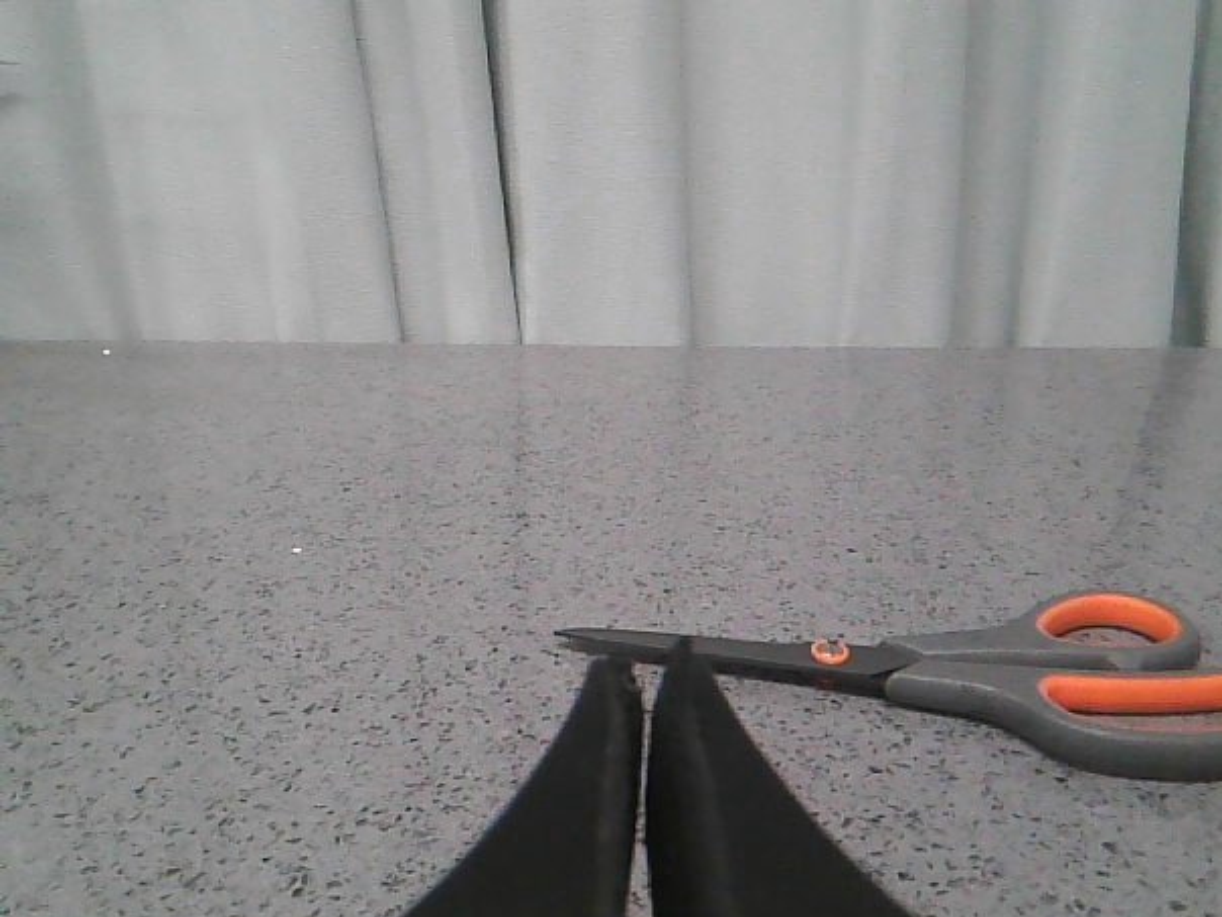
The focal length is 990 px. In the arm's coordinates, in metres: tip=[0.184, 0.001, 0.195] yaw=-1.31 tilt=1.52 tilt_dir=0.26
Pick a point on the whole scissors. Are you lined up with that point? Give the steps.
Whole scissors: pixel (972, 669)
Spot straight below the gripper: below the image
Gap right in the image: about 0.094 m
Gap up in the image: about 0.135 m
Image right, in the arm's axes = (cos(yaw), sin(yaw)) = (cos(-1.31), sin(-1.31)) = (0.258, -0.966)
Image up, in the arm's axes = (-sin(yaw), cos(yaw)) = (0.966, 0.258)
Move = gap right * image right + gap up * image up = 0.094 * (0.258, -0.966) + 0.135 * (0.966, 0.258) = (0.155, -0.056) m
Goal = tip + move = (0.184, 0.001) + (0.155, -0.056) = (0.339, -0.055) m
Length of the move = sqrt(0.155^2 + (-0.056)^2) = 0.165 m
Lined up (within 0.02 m)? 0.165 >= 0.02, so no
